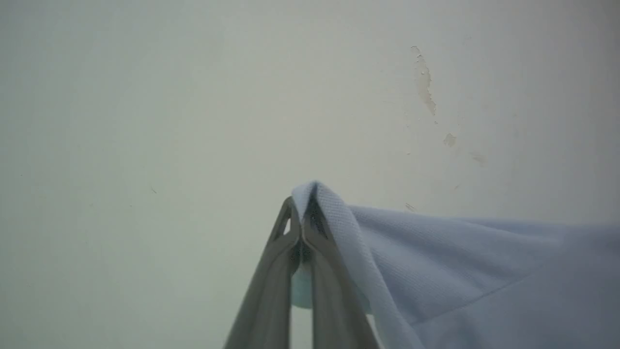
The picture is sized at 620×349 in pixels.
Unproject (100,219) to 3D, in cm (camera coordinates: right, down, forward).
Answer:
(-30.2, 7.4, 33.7)

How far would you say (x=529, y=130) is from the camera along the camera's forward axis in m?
0.34

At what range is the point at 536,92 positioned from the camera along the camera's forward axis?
34.0 cm

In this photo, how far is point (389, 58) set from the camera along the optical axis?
1.125 feet

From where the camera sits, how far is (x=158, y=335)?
12.90 inches

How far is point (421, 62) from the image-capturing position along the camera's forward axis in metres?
0.34

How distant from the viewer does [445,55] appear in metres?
0.34

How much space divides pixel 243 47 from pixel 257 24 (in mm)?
40

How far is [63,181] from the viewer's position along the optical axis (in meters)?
0.34

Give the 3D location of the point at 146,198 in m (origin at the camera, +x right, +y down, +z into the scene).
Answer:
(-0.231, 0.043, 0.337)

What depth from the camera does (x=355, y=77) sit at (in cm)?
34.3

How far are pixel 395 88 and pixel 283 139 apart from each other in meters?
0.18

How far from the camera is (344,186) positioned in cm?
34.0

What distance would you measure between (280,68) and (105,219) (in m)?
0.34

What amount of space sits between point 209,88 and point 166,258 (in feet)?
0.81

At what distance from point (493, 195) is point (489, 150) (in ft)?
0.21

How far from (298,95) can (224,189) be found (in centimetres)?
17.1

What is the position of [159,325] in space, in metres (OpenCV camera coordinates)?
(-0.209, 0.220, 0.326)
